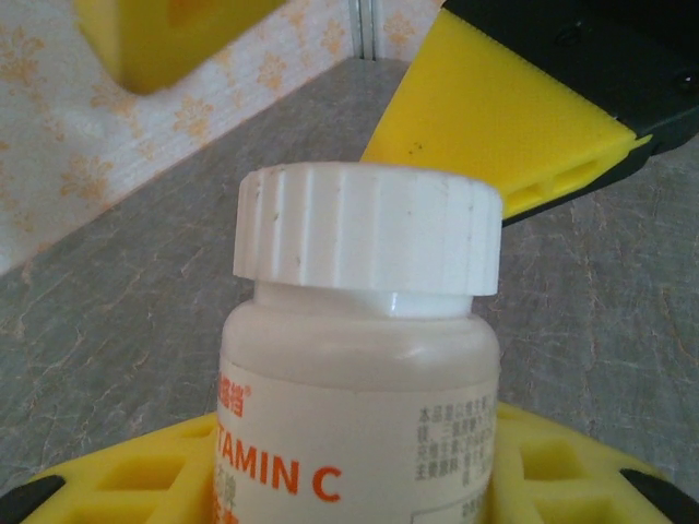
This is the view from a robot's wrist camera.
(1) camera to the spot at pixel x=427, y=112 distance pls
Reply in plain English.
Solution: The depth is 10.1 centimetres.
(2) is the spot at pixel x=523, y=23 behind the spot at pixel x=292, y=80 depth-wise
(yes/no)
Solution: No
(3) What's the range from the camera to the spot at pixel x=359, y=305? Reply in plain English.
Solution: 5.5 centimetres, roughly.
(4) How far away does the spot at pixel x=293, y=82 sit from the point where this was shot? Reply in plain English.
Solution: Estimated at 63.7 centimetres.
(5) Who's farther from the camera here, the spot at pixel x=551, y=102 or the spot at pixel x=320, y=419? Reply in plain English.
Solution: That would be the spot at pixel x=551, y=102.
